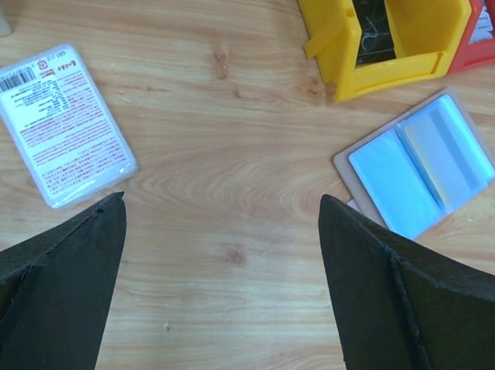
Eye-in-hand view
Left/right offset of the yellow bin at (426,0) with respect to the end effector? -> 18.4 cm to the right
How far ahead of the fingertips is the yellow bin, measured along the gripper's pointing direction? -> 25.4 cm
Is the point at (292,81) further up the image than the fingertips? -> yes
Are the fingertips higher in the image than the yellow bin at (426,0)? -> no
